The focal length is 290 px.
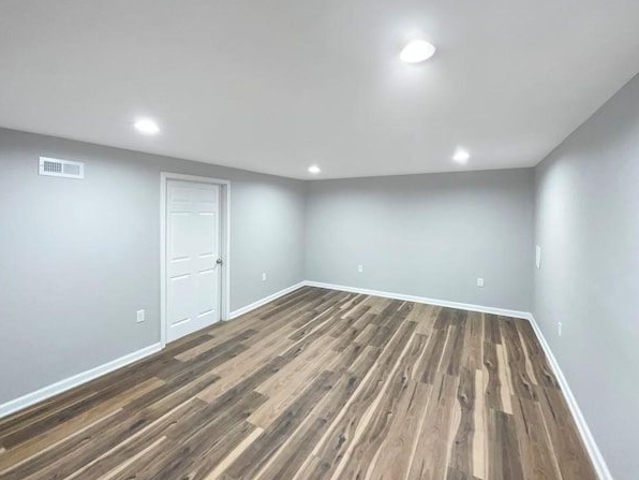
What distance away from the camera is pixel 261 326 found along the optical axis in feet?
13.5

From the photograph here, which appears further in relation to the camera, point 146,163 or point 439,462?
point 146,163

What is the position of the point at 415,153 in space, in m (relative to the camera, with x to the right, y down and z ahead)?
(1.12, -1.01, 3.43)

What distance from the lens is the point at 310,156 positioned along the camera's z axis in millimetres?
3547

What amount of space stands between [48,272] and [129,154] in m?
1.38

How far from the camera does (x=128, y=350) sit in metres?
3.11

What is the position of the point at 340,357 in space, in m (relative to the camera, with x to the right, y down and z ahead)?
(0.23, 1.33, 3.29)

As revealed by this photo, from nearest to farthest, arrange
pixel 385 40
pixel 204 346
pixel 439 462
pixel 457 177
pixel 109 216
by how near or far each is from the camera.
pixel 385 40, pixel 439 462, pixel 109 216, pixel 204 346, pixel 457 177

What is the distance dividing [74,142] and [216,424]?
9.14ft

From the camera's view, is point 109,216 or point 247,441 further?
point 109,216

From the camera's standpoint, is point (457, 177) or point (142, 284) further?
point (457, 177)

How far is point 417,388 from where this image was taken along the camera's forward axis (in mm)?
2719

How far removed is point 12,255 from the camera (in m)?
2.29

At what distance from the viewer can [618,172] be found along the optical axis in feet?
5.67

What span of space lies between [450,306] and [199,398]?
416 centimetres

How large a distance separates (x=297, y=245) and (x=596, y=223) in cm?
474

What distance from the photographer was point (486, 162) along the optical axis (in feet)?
13.3

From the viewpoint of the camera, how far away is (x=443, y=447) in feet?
6.61

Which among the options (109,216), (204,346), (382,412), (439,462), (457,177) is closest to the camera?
(439,462)

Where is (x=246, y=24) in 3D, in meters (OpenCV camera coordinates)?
(-0.28, -0.81, 1.09)

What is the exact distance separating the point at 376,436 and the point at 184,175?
3454mm

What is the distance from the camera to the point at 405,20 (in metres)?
1.08

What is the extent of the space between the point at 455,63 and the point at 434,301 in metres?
4.46
